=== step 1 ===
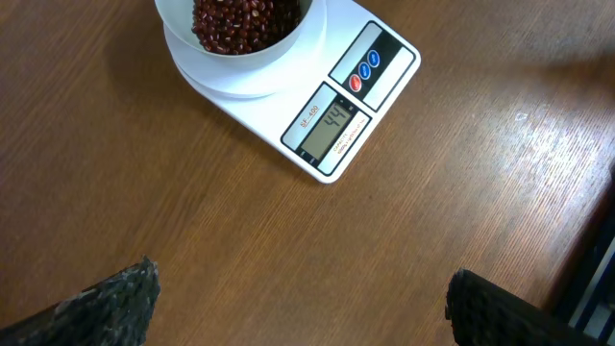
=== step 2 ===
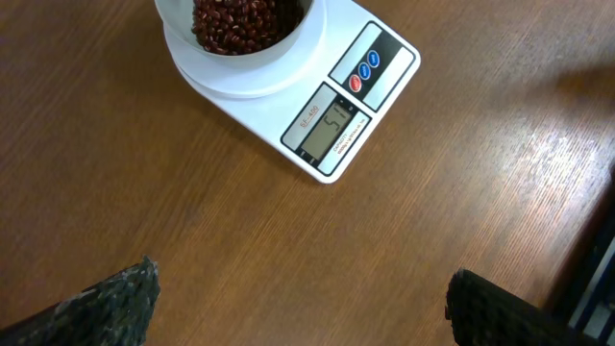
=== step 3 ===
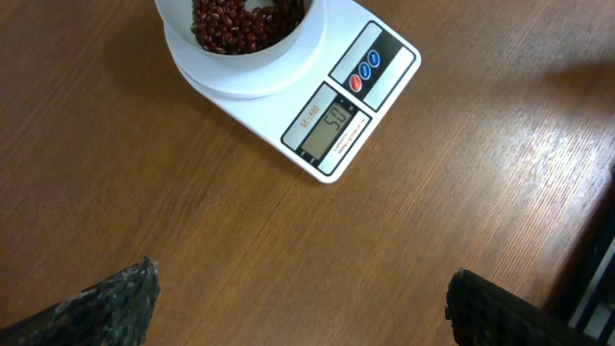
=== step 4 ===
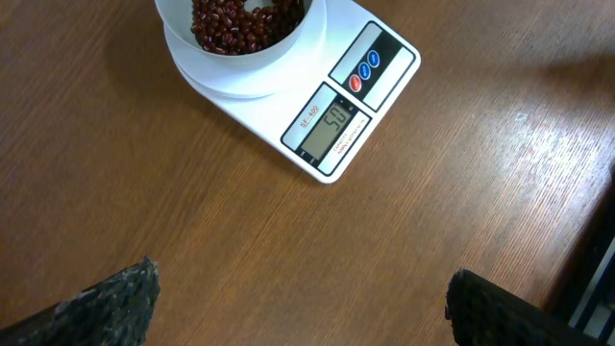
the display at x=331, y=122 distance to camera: 0.281 metres
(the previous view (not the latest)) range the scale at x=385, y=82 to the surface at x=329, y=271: 0.181 metres
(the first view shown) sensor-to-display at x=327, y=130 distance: 0.281 metres
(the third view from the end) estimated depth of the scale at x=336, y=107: 0.282 metres
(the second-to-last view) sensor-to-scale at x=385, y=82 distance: 0.287 metres
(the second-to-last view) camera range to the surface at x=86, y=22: 0.314 metres
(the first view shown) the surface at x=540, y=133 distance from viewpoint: 0.298 metres
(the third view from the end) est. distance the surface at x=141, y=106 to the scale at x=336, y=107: 0.190 metres
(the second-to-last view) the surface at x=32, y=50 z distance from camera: 0.311 metres
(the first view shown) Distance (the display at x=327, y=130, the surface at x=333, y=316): 0.168 metres
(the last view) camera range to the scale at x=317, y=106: 0.280 metres
